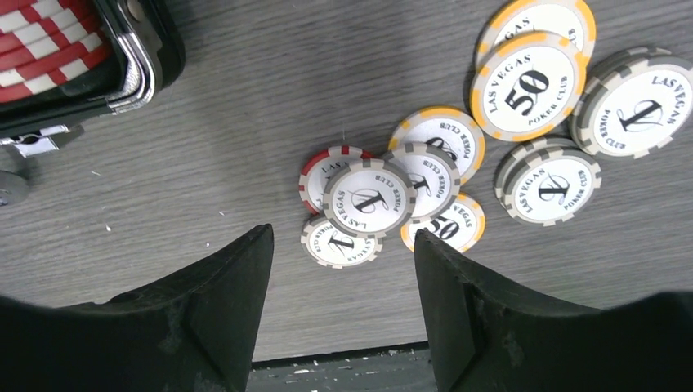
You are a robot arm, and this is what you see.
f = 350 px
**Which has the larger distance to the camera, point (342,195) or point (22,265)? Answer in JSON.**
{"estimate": "point (22,265)"}

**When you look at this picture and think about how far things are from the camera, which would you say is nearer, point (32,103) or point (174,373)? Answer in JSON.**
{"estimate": "point (174,373)"}

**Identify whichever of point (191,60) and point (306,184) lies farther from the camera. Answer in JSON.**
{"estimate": "point (306,184)"}

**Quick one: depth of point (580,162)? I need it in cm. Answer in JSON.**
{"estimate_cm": 14.3}

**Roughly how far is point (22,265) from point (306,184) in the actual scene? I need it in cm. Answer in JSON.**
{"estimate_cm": 17.0}

